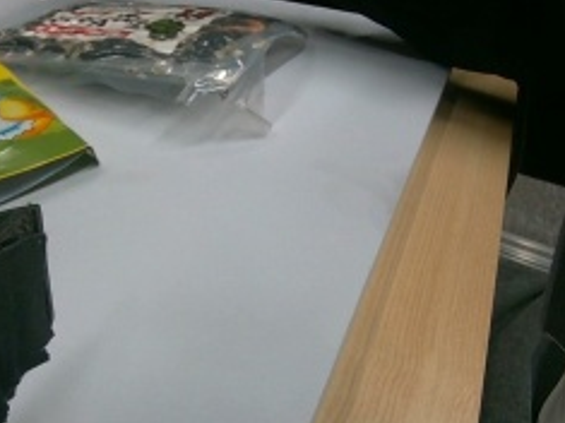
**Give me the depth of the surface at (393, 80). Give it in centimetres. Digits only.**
38.6

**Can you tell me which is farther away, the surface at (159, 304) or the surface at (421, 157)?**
surface at (421, 157)

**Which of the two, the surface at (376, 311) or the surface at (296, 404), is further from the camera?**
surface at (376, 311)

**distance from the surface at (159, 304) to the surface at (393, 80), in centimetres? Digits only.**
26.7

